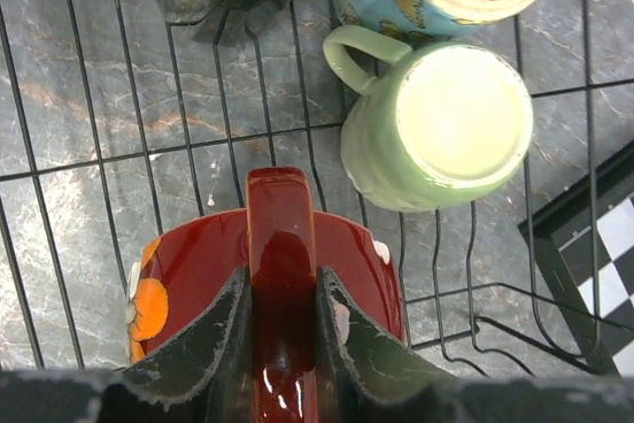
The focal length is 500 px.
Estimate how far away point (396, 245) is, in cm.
37.4
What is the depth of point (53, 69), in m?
0.306
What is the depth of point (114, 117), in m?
0.318
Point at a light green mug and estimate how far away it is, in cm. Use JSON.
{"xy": [437, 129], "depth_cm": 24.2}
